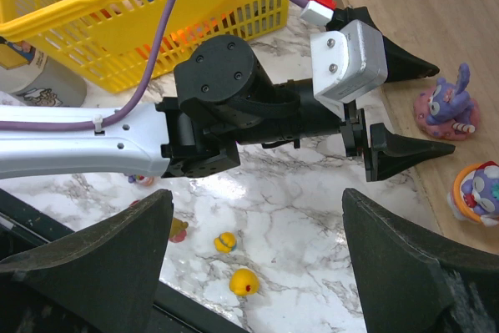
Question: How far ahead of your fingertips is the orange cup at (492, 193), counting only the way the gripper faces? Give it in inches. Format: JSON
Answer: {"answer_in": 2.0}

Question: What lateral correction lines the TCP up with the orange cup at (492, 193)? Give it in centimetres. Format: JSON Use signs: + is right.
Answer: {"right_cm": 17.5}

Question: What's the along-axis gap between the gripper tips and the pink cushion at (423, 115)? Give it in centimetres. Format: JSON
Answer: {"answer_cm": 15.5}

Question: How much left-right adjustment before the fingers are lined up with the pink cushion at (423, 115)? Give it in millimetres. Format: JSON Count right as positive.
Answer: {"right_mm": 161}

